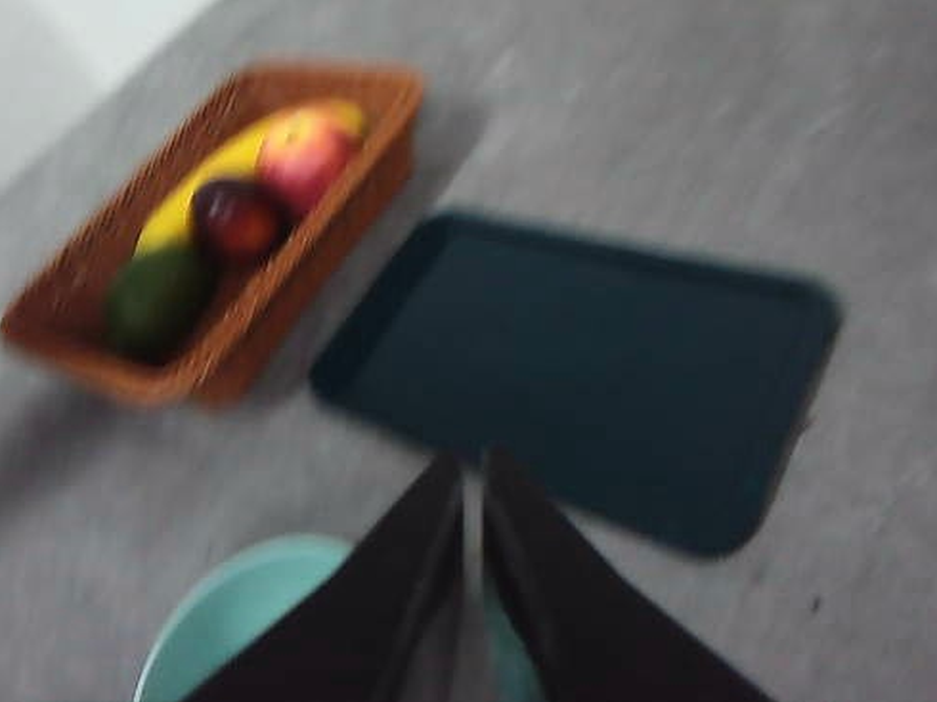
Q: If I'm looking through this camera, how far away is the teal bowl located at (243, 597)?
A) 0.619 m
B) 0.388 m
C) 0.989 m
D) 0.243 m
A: B
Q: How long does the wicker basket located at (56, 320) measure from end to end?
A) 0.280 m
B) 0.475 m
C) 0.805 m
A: A
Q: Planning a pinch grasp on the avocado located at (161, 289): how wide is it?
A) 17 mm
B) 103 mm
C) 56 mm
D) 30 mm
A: C
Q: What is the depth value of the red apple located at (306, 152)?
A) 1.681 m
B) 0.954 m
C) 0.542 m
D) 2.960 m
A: C
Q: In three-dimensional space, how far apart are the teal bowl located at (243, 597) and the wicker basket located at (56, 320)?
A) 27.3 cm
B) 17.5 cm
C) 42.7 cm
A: A
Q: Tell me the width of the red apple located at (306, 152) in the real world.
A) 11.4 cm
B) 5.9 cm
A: B
